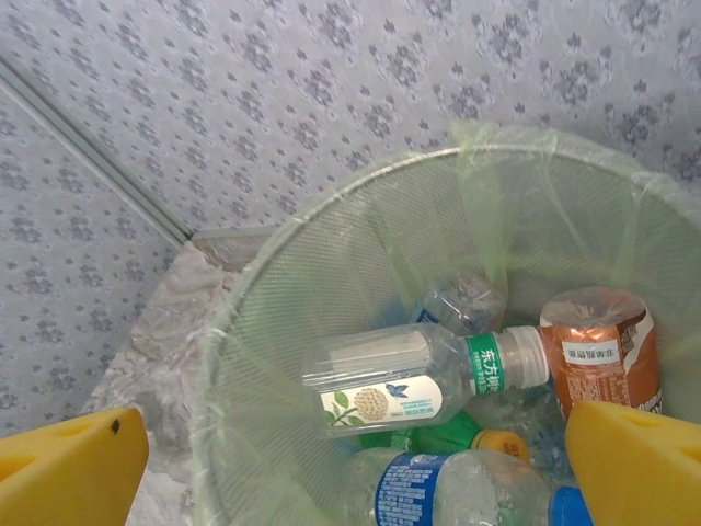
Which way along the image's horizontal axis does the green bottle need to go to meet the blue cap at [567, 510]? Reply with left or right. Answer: Right.
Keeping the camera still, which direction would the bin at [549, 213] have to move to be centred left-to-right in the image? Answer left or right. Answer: Left.
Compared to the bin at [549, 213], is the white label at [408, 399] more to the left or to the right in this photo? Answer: Left.
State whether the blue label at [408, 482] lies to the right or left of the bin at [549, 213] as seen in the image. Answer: Left.
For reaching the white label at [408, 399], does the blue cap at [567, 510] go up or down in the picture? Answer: Up.
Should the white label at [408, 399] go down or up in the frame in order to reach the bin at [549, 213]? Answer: Up.
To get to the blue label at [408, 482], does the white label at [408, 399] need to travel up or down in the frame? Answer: Down.
